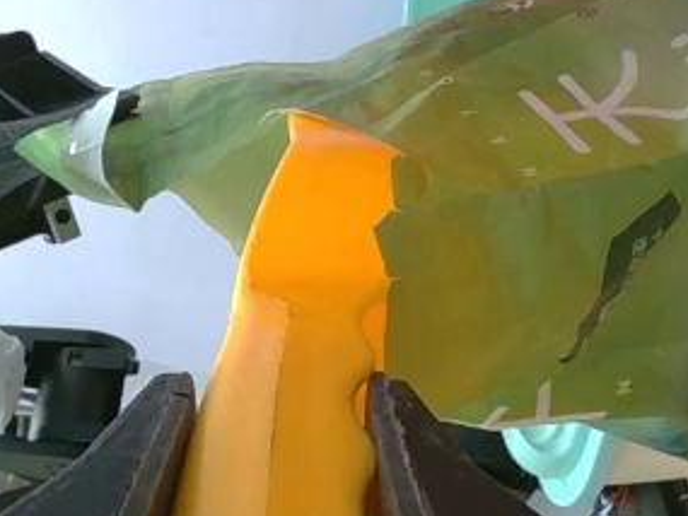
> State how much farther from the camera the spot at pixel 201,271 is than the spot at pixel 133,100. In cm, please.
75.2
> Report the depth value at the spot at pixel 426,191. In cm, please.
19.7
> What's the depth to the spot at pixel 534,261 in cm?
20.5
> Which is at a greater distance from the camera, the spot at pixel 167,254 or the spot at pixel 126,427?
spot at pixel 167,254
